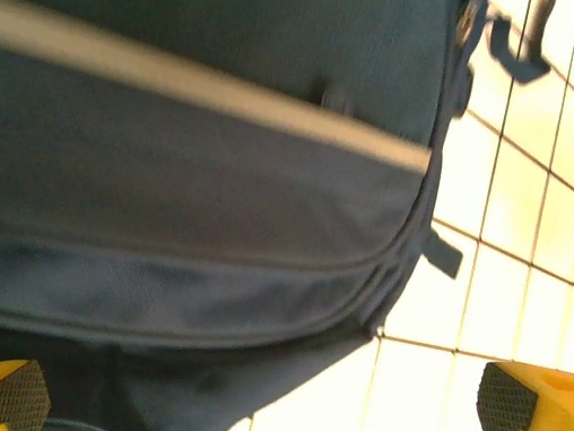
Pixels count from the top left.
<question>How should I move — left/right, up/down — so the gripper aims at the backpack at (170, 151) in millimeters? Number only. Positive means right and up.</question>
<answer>-29, 28</answer>
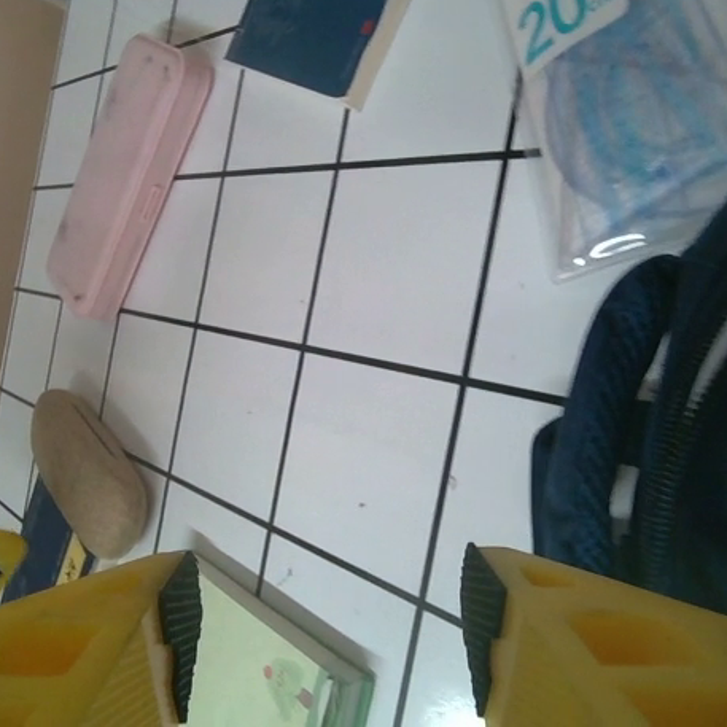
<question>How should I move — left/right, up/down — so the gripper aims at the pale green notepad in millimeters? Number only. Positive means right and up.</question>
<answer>-29, -216</answer>
